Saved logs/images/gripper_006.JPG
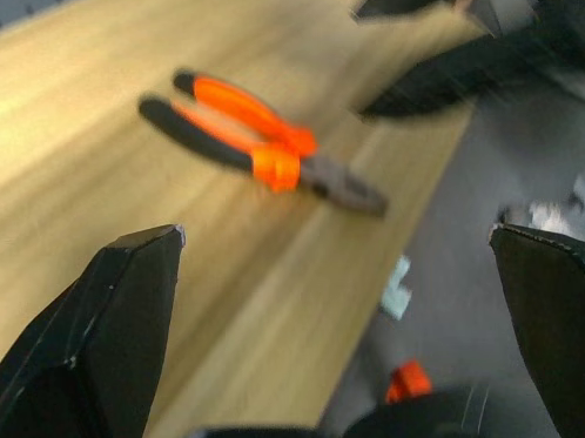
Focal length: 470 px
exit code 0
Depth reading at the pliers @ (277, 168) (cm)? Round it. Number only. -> 26
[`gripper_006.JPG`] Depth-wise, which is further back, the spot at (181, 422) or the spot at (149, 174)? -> spot at (149, 174)
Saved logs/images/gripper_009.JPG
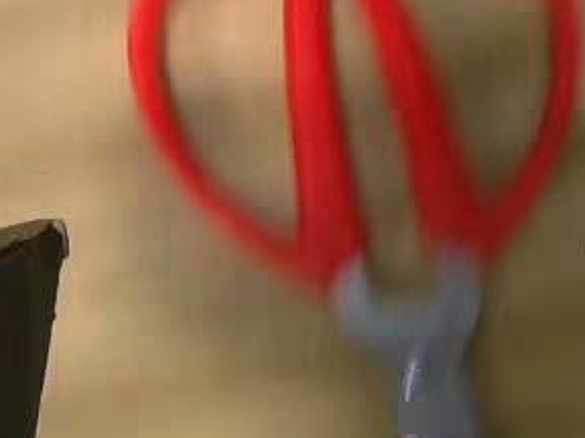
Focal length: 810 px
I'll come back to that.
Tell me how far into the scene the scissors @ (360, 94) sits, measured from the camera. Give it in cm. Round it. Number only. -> 16
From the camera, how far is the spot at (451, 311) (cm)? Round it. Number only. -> 14
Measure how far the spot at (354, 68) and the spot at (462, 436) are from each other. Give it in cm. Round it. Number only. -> 7
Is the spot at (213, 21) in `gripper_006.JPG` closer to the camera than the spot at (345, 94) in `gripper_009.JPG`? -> no
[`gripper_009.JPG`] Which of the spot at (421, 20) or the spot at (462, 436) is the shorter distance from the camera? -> spot at (462, 436)
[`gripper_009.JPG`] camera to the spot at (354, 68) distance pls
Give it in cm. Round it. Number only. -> 16
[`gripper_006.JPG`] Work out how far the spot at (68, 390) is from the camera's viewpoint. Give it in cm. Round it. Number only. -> 6
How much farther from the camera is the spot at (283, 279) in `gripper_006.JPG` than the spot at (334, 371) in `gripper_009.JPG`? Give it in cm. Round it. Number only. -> 10
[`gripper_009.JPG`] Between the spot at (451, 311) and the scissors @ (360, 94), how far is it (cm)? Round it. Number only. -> 5
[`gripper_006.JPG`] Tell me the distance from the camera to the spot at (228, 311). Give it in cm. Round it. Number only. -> 22
